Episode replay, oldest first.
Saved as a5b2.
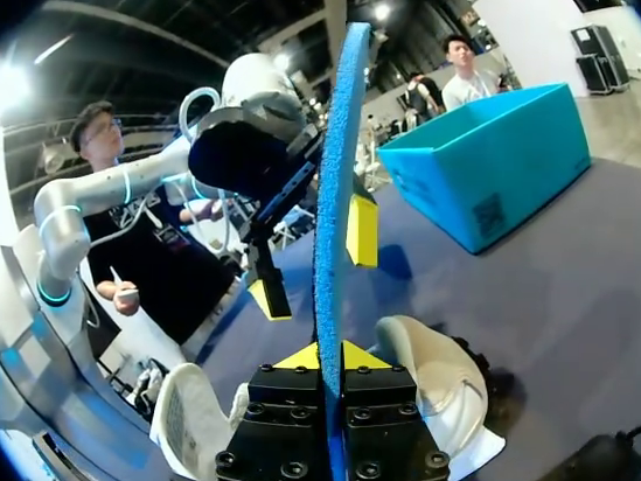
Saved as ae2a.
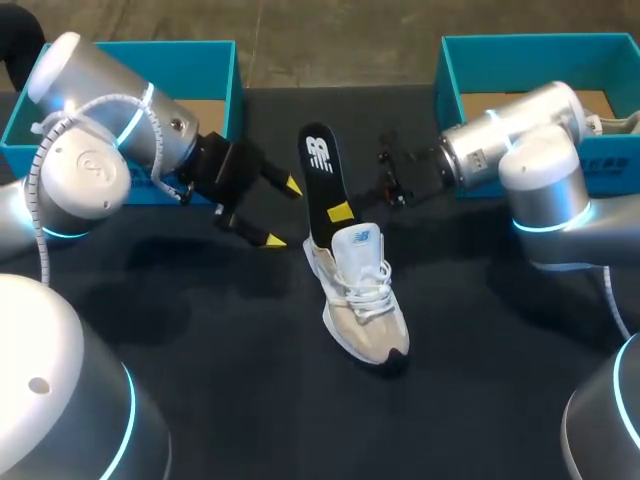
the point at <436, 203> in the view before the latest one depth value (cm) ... 31.9
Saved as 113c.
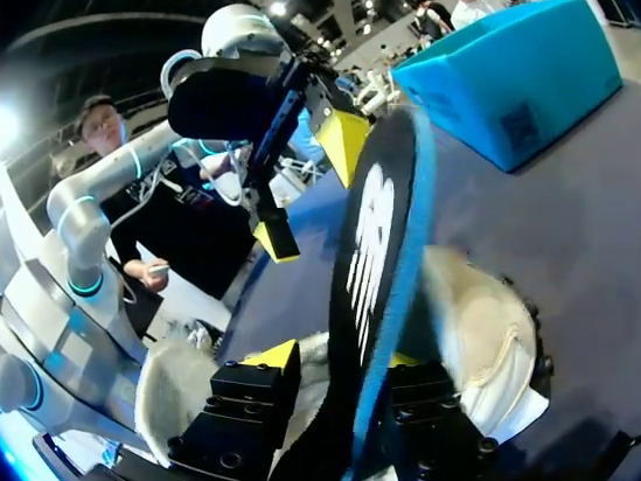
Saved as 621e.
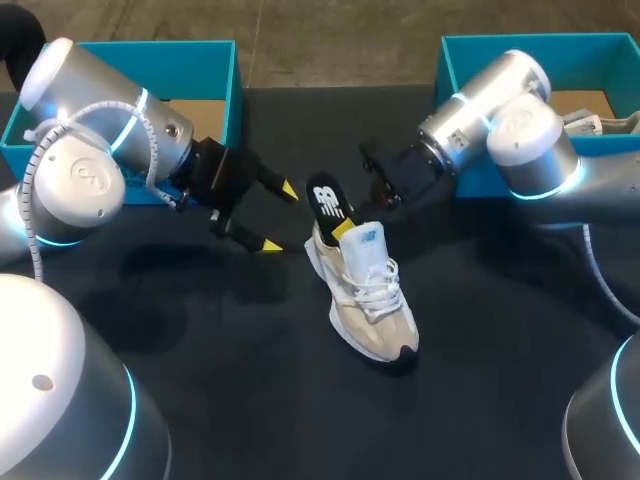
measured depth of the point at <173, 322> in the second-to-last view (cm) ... 244.1
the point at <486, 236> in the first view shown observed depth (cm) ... 25.3
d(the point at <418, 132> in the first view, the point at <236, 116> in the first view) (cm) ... 51.1
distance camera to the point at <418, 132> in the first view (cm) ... 53.7
